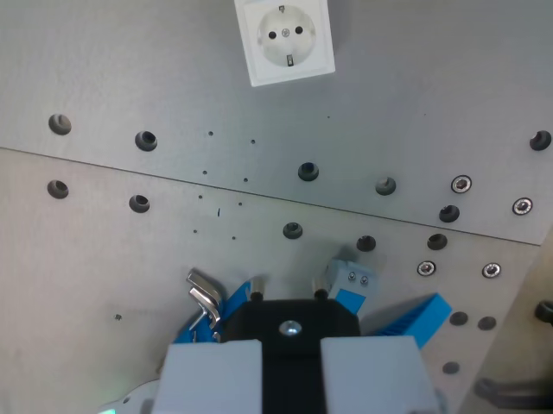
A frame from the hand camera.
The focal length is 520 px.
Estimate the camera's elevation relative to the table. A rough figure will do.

It's 17 in up.

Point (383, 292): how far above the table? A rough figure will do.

Its height is 0 in.

